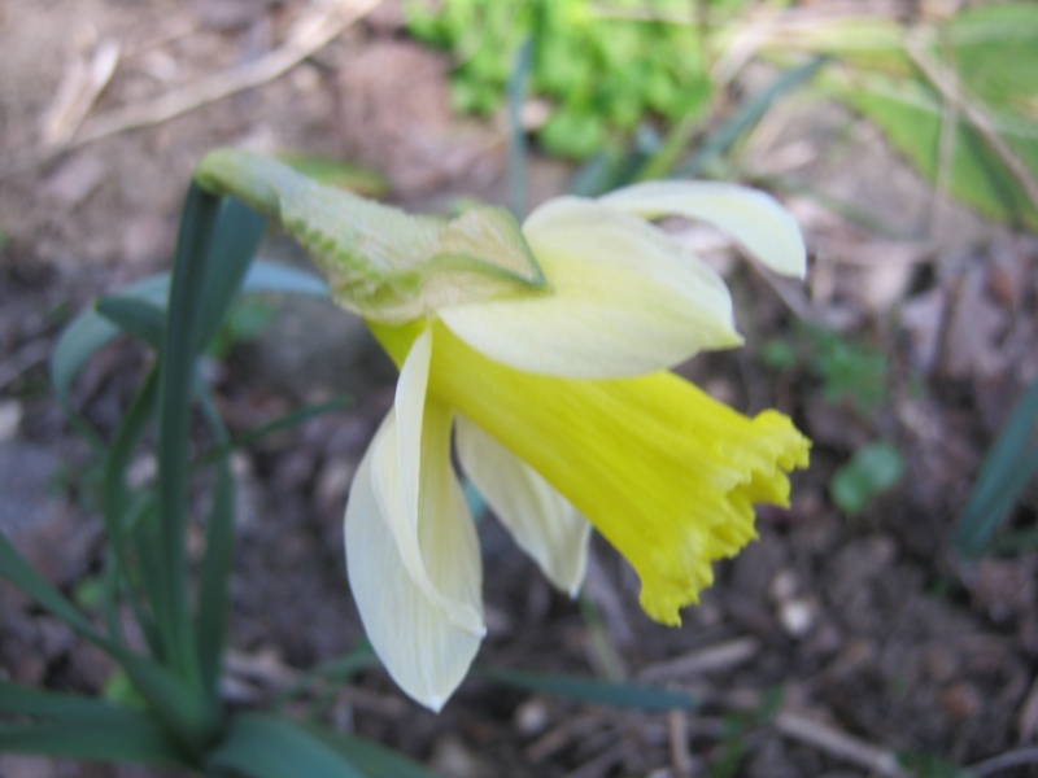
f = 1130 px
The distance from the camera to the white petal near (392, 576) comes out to 4.9 inches.
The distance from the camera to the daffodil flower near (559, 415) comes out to 4.9 inches.
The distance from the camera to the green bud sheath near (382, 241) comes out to 4.9 inches.
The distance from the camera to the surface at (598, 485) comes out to 4.9 inches.
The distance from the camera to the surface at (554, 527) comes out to 6.1 inches.
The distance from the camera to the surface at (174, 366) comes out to 5.3 inches.
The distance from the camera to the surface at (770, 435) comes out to 4.8 inches.
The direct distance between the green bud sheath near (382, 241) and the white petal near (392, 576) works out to 1.4 inches.
